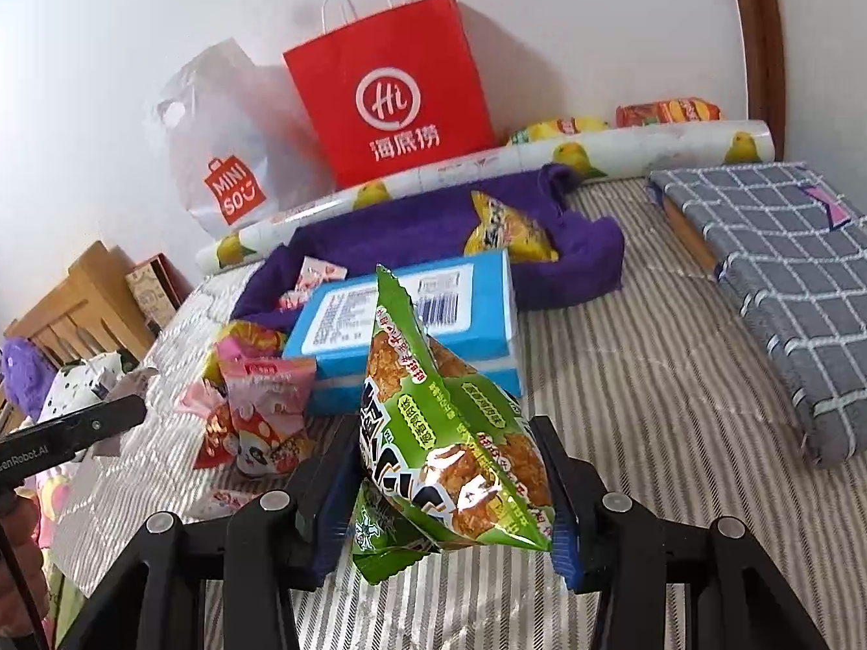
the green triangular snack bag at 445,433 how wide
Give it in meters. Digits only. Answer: 0.036
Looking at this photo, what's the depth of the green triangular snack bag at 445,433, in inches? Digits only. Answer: 3.1
